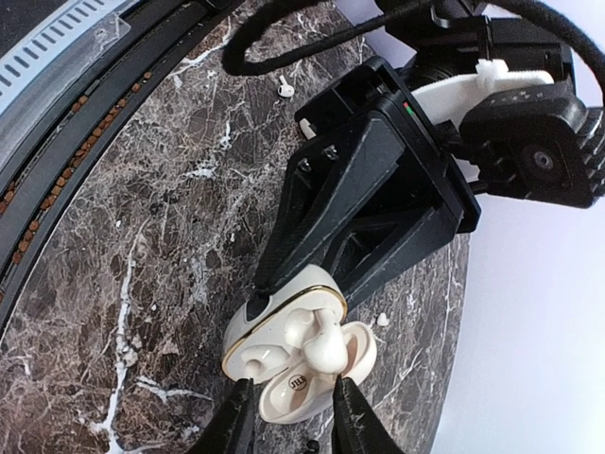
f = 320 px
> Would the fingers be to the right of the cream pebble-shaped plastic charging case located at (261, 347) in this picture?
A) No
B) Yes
B
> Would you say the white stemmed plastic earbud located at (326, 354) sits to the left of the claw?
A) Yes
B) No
B
